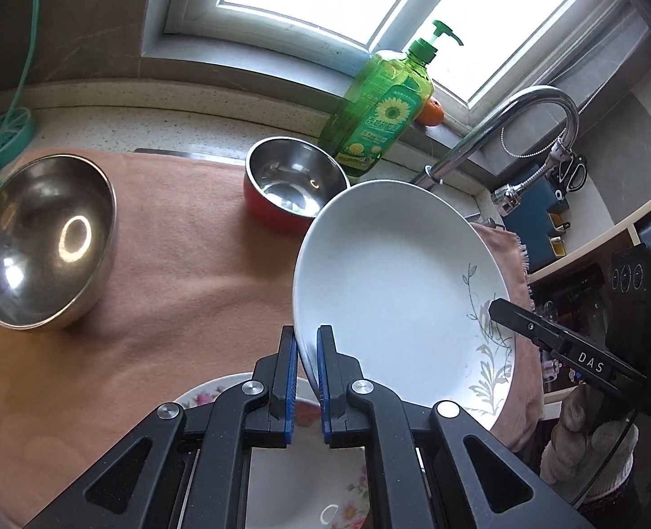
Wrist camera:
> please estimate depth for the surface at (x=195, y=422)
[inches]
About 2.5 inches.
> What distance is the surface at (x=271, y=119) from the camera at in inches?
About 15.1 inches.
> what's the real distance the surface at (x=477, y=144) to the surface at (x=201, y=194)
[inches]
About 13.2 inches.
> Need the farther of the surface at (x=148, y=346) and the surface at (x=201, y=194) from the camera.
The surface at (x=201, y=194).
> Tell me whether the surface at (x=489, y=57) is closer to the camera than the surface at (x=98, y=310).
No.
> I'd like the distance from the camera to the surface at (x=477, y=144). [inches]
About 11.5 inches.
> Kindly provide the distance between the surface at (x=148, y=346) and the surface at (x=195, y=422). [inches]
About 6.2 inches.
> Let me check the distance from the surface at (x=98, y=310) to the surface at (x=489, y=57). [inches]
About 32.7 inches.
